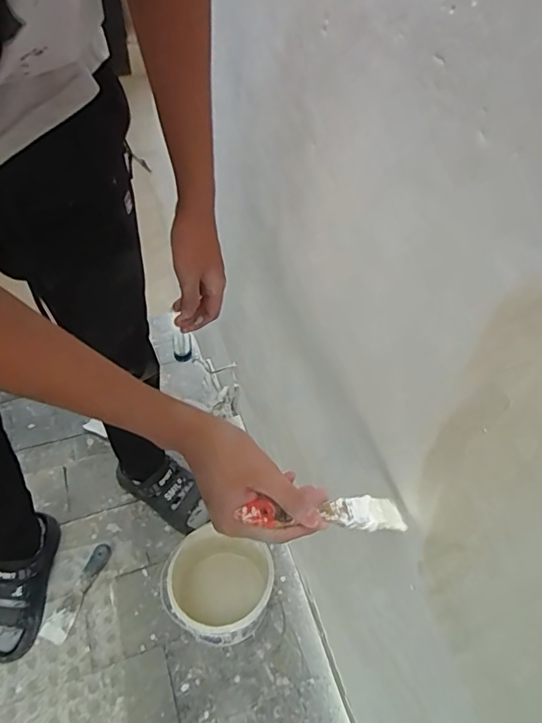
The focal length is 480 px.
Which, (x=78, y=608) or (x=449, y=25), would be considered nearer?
(x=449, y=25)

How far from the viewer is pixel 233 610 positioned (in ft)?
3.056

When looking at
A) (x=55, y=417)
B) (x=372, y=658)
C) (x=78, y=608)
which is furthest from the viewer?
(x=55, y=417)

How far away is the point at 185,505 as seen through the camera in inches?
42.61

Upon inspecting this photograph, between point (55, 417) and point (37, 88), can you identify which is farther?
point (55, 417)

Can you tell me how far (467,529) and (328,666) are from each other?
0.728 meters

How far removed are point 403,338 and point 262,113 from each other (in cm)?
37.3

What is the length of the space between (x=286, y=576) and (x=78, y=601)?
1.415 ft

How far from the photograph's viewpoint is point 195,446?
0.388m

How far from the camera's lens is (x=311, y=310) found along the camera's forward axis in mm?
596

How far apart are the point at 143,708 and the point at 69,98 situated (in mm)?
983

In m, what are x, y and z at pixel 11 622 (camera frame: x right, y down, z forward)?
(-0.497, 0.501, 0.922)

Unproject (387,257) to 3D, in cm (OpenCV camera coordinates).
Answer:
(9.5, -8.4, 39.3)

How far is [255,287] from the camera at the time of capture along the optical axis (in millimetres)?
808

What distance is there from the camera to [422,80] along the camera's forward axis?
310 mm

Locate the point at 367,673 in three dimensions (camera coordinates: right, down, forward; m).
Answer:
(0.145, 0.471, 0.713)

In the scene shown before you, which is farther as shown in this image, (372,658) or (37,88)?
(372,658)

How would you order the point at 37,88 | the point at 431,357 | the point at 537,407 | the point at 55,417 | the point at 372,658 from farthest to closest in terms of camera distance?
the point at 55,417 > the point at 372,658 > the point at 37,88 > the point at 431,357 > the point at 537,407

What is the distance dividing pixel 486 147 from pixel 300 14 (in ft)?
0.927

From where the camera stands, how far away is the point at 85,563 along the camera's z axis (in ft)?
3.375

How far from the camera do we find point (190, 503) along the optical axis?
108.1cm

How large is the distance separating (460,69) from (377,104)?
9.2cm

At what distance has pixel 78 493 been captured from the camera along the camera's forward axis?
3.731 feet
